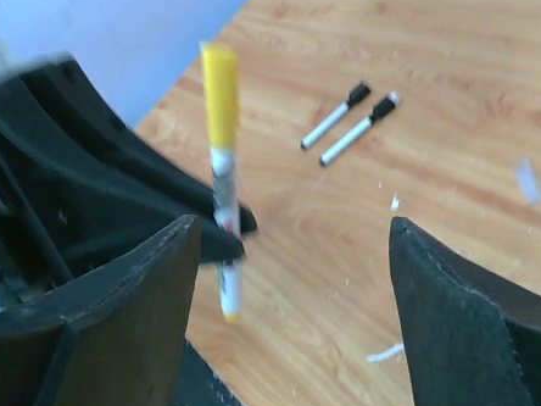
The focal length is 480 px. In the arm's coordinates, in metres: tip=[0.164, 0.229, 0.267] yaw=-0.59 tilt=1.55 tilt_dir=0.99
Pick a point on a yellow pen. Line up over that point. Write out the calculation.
Yellow pen: pixel (218, 57)
Going straight down, the gripper lands at: (459, 402)
Offset right in the picture ~ -0.010 m
Offset up in the picture ~ 0.060 m
Picture right, in the arm's axes = (cos(yaw), sin(yaw)) = (cos(-0.59), sin(-0.59)) = (0.831, -0.556)
Picture up, in the arm's axes = (-sin(yaw), cos(yaw)) = (0.556, 0.831)
Move = offset right * picture right + offset up * picture up = -0.010 * (0.831, -0.556) + 0.060 * (0.556, 0.831) = (0.025, 0.055) m
Target = tip + move = (0.164, 0.229) + (0.025, 0.055) = (0.189, 0.284) m
Distance to move = sqrt(0.025**2 + 0.055**2) = 0.060 m
Lined up already (within 0.02 m)? 0.060 >= 0.02, so no
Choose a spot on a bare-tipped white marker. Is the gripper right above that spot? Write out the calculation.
Bare-tipped white marker: pixel (391, 101)
Going straight down, the gripper lands at: (459, 402)
Offset right in the picture ~ -0.006 m
Offset up in the picture ~ 0.295 m
Picture right, in the arm's axes = (cos(yaw), sin(yaw)) = (cos(-0.59), sin(-0.59)) = (0.831, -0.556)
Picture up, in the arm's axes = (-sin(yaw), cos(yaw)) = (0.556, 0.831)
Move = offset right * picture right + offset up * picture up = -0.006 * (0.831, -0.556) + 0.295 * (0.556, 0.831) = (0.159, 0.248) m
Target = tip + move = (0.164, 0.229) + (0.159, 0.248) = (0.323, 0.477) m
Distance to move = sqrt(0.159**2 + 0.248**2) = 0.295 m
Lined up (within 0.02 m)? 0.295 >= 0.02, so no
